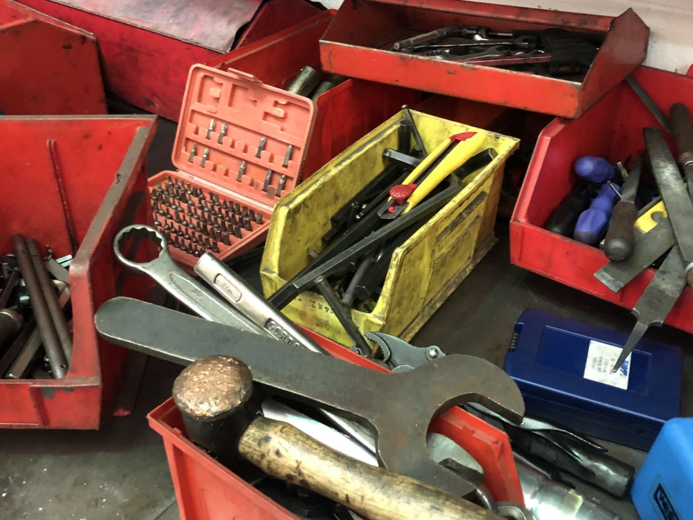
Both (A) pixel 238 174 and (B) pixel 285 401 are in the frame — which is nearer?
(B) pixel 285 401

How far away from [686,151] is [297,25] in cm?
69

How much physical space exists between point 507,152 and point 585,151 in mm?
169

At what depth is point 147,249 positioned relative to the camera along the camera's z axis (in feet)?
2.39

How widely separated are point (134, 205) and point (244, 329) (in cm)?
22

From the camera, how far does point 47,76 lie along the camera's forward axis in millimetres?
1215

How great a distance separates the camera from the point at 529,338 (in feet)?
2.51

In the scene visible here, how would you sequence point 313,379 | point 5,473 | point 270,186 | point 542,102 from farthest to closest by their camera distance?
point 270,186, point 542,102, point 5,473, point 313,379

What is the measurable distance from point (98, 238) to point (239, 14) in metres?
0.67

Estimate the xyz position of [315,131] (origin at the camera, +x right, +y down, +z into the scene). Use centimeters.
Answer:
(-5, -20, 98)

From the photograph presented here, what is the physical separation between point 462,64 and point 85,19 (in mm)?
866

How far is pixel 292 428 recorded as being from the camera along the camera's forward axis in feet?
1.66

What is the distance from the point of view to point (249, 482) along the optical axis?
0.54 metres

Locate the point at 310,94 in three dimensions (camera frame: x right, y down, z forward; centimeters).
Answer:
(-6, -30, 112)

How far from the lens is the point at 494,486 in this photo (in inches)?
21.8

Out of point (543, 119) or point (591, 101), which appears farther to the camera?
point (543, 119)

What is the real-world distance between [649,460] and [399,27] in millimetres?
836

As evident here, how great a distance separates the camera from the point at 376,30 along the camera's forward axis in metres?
1.12

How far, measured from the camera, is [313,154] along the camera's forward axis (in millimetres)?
999

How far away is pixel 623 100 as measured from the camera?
1019 millimetres

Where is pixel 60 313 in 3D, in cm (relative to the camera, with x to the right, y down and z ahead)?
(-36, 7, 79)

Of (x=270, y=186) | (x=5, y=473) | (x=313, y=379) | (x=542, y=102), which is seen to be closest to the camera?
(x=313, y=379)

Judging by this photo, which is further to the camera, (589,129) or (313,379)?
(589,129)
